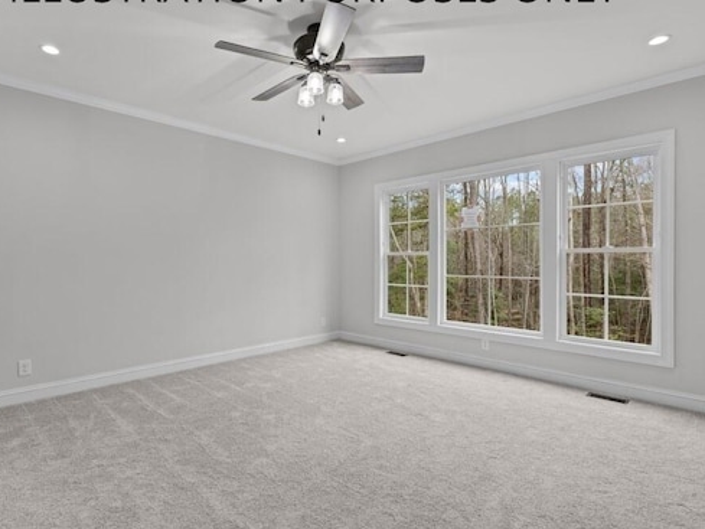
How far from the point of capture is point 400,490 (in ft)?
7.16

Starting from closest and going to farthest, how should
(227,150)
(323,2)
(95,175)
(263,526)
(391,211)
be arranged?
(263,526) → (323,2) → (95,175) → (227,150) → (391,211)

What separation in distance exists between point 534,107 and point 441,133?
103 cm

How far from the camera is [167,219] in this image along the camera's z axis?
14.1 ft

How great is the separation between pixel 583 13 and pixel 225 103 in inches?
112

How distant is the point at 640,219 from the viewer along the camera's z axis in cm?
393

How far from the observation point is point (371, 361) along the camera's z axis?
193 inches

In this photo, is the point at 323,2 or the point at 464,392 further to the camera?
the point at 464,392

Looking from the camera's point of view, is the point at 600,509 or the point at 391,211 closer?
the point at 600,509

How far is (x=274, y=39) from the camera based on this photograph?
9.41 feet

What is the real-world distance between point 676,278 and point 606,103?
5.25ft

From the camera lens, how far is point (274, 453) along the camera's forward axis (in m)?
2.56

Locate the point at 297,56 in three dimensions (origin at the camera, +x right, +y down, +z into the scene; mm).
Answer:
(-347, -1284, 2681)

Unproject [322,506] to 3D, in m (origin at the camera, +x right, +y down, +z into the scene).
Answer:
(-0.15, 1.15, 2.02)

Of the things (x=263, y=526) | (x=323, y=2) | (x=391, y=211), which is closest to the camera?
(x=263, y=526)

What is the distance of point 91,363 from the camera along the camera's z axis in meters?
3.74

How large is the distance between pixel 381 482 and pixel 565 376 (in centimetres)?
266

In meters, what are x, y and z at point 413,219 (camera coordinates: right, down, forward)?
(0.75, -0.56, 5.56)

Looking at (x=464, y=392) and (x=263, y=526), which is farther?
(x=464, y=392)

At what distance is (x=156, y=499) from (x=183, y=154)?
11.3 feet

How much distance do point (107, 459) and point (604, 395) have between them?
12.7 ft

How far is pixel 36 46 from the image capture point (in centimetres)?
282

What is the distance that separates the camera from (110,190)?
12.7 feet
